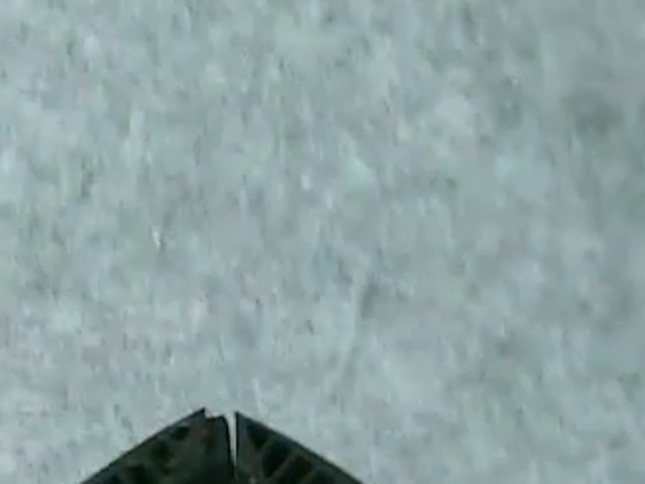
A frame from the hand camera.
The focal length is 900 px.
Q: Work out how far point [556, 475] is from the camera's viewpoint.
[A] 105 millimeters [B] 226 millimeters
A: B
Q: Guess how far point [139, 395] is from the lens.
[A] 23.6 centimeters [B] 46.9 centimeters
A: A
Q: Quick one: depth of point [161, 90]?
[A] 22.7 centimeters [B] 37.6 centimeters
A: A
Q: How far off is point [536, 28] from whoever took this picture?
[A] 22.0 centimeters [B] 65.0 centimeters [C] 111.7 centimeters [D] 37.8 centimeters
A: A
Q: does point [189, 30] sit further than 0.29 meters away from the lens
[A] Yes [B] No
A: B
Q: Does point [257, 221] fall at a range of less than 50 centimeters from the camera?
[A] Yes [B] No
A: A
